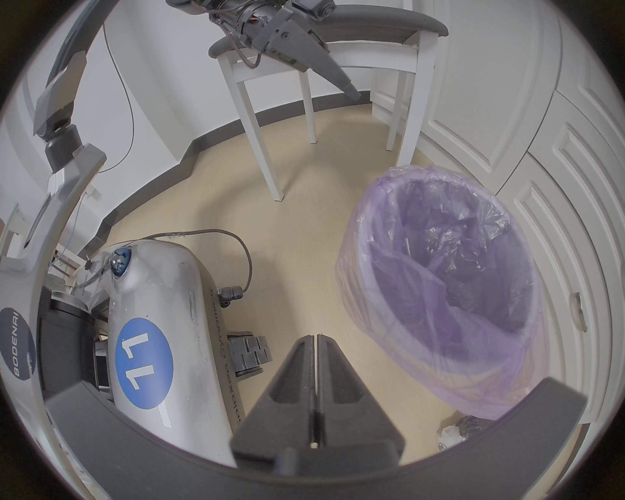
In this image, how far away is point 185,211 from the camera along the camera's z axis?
593mm

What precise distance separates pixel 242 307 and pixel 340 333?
238 millimetres

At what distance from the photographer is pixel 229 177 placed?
64.2 centimetres

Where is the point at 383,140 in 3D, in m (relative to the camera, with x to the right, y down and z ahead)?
(0.315, -0.490, 0.636)

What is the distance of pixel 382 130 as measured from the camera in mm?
680

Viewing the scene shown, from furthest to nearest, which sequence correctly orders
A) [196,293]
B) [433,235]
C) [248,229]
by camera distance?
[248,229] → [433,235] → [196,293]

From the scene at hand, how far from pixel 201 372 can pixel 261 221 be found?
42.8 cm

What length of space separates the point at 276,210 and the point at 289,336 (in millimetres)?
357

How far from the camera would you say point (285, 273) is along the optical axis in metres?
0.408

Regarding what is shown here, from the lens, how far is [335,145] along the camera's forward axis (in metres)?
0.645

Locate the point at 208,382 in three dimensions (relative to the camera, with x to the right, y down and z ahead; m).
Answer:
(-0.106, 0.135, 0.126)

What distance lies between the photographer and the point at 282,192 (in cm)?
51.7

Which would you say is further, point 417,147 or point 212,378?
point 417,147

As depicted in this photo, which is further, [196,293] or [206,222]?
[206,222]

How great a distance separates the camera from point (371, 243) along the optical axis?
0.153 m

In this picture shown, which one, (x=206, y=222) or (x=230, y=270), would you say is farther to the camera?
(x=206, y=222)

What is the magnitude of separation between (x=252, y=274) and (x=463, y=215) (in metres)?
0.449

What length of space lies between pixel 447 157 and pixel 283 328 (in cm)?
75.1

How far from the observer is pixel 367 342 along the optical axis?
31.1 centimetres

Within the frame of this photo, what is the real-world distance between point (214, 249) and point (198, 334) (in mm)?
385

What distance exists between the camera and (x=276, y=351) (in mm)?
325

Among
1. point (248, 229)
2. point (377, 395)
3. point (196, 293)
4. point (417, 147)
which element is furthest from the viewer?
point (417, 147)

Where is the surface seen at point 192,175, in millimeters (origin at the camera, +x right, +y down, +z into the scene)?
(-627, -390, 722)
